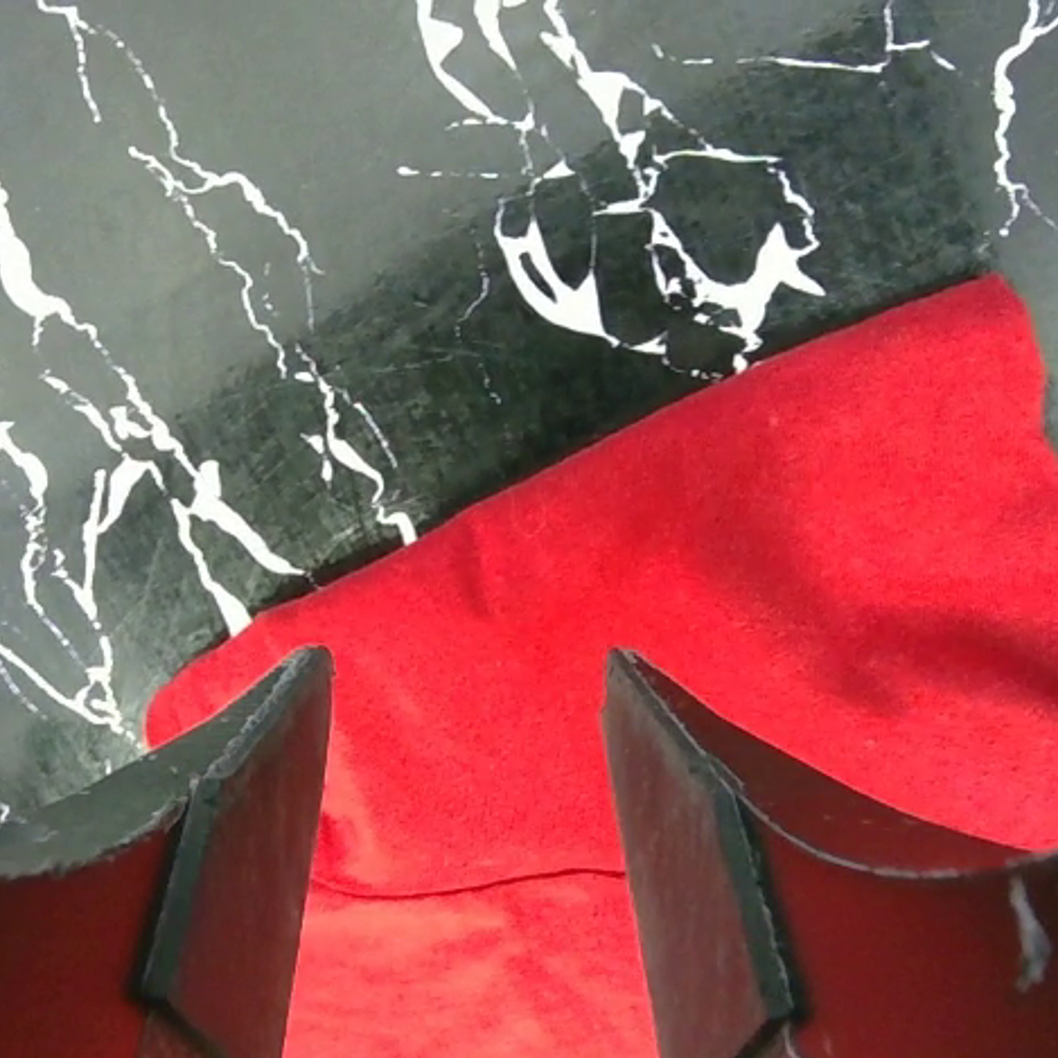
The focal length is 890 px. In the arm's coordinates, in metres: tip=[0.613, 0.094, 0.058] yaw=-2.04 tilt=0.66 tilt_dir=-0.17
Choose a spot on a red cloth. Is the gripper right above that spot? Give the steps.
Red cloth: pixel (835, 540)
Where the gripper would land: (495, 613)
Gap right in the picture: about 0.063 m
Gap up in the picture: about 0.016 m
Picture right, in the arm's axes = (cos(yaw), sin(yaw)) = (cos(-2.04), sin(-2.04)) = (-0.452, -0.892)
Picture up, in the arm's axes = (-sin(yaw), cos(yaw)) = (0.892, -0.452)
Move = gap right * picture right + gap up * picture up = 0.063 * (-0.452, -0.892) + 0.016 * (0.892, -0.452) = (-0.014, -0.063) m
Target = tip + move = (0.613, 0.094) + (-0.014, -0.063) = (0.599, 0.031) m
Distance to move = sqrt((-0.014)^2 + (-0.063)^2) = 0.065 m
Lined up (within 0.02 m)? 0.065 >= 0.02, so no
